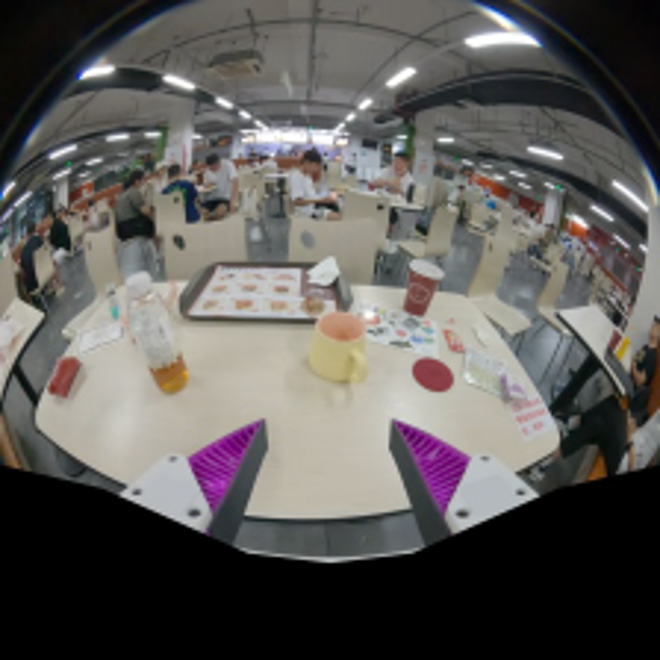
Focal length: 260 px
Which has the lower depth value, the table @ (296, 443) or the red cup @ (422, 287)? table
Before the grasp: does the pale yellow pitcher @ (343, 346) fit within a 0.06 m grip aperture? No.
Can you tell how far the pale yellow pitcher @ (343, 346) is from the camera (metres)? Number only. 0.401
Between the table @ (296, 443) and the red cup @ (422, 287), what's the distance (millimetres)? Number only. 456
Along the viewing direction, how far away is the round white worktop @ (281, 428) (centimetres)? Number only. 36.2
